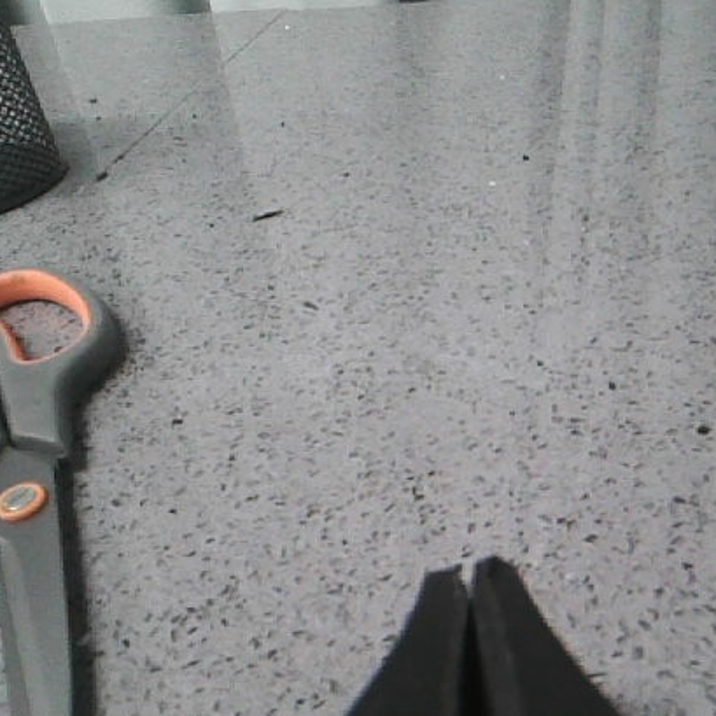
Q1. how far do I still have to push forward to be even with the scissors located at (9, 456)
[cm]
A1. approx. 9.3 centimetres

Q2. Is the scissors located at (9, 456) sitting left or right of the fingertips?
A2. left

